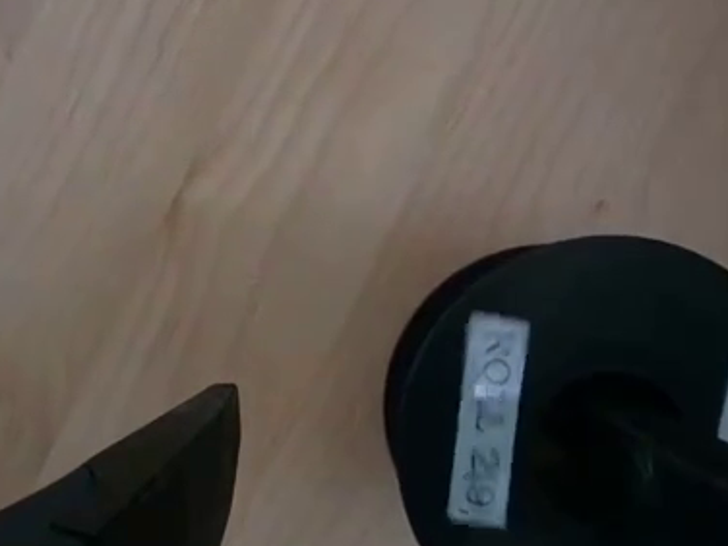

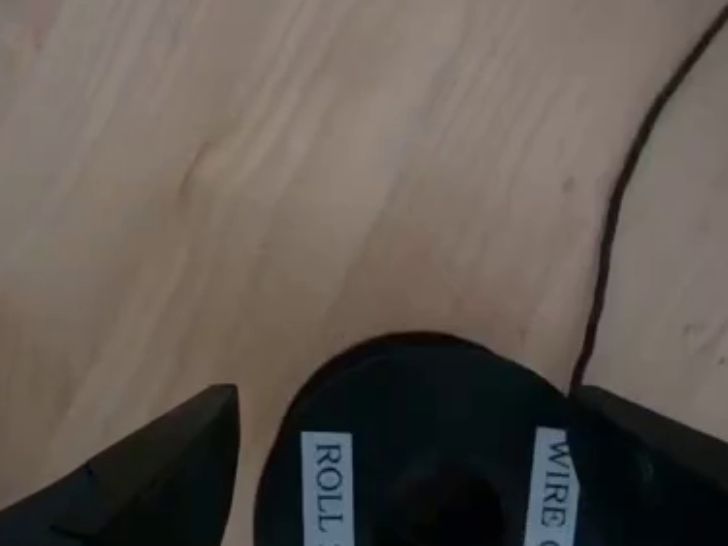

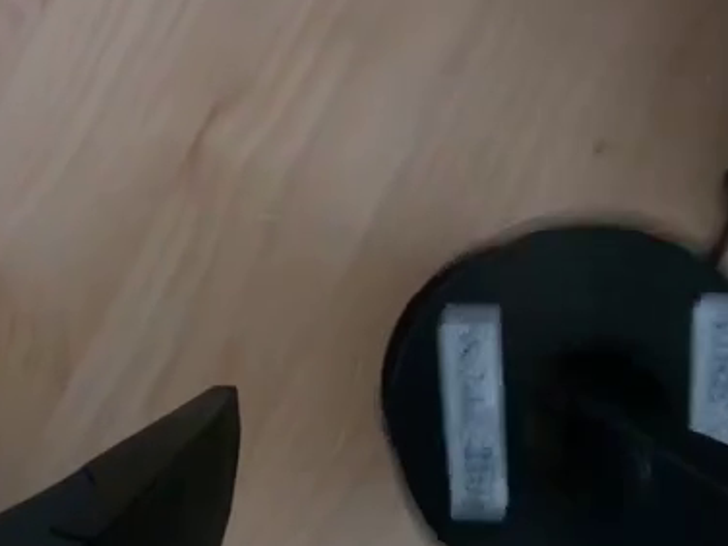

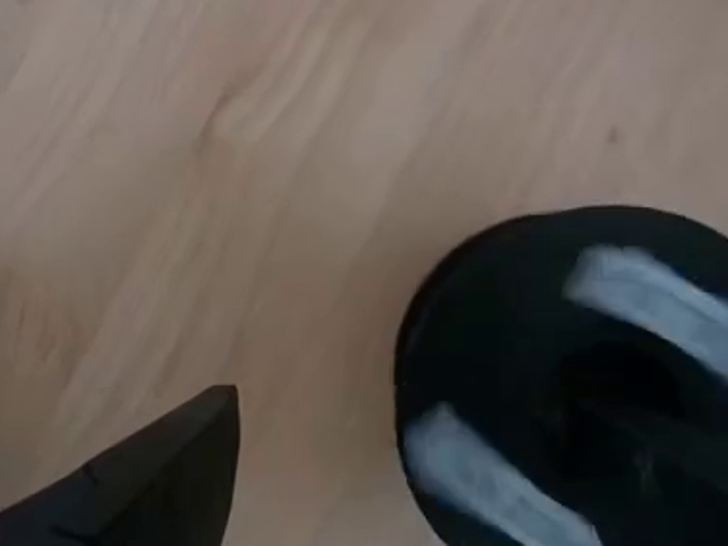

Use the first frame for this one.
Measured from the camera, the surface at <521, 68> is five inches away.
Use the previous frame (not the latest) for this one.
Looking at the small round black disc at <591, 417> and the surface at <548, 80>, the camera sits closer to the small round black disc at <591, 417>.
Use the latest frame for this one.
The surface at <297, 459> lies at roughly five inches from the camera.
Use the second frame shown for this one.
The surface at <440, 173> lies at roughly six inches from the camera.
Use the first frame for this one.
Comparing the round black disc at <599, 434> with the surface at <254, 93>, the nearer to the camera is the round black disc at <599, 434>.
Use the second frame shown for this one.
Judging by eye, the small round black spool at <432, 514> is five inches from the camera.
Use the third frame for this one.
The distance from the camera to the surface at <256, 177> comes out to five inches.
